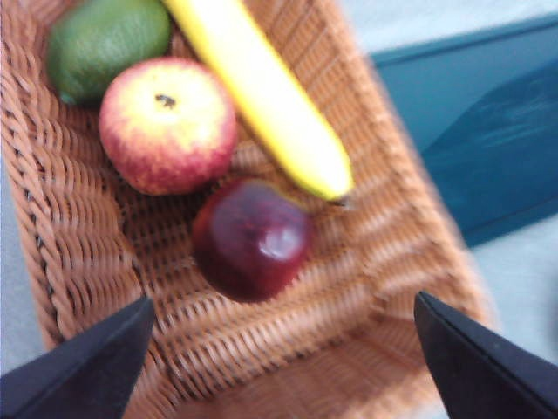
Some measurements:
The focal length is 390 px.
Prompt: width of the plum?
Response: Something like 5.9 centimetres.

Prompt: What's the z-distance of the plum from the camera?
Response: The camera is 18.4 centimetres from the plum.

